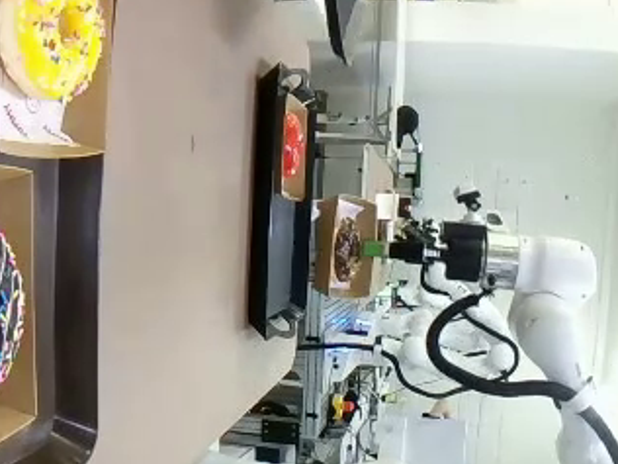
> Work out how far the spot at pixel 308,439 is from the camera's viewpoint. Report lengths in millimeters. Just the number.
2716
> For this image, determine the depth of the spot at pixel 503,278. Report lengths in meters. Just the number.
1.002
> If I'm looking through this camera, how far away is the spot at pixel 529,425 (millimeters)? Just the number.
3913
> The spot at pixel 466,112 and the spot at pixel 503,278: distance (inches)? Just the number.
151.0
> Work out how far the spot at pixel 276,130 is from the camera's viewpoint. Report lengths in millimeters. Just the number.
946
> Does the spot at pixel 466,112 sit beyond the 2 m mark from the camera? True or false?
true
